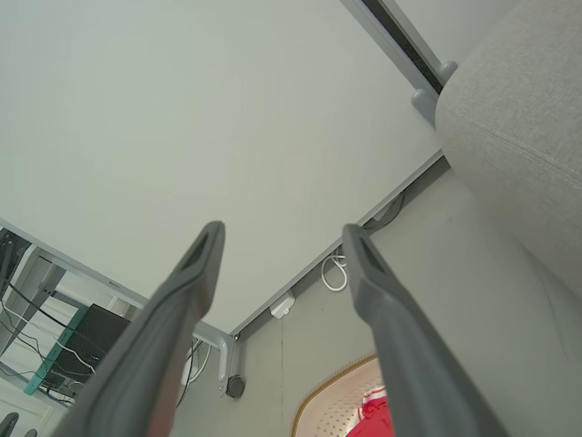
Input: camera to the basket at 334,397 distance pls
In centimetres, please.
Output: 52.0cm.
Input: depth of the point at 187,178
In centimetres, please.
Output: 74.7cm.
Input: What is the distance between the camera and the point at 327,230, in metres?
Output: 0.852m.
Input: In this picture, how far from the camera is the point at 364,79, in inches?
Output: 25.8in.
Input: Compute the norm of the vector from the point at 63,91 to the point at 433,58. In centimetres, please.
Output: 81.6cm.
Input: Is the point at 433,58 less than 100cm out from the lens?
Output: Yep.
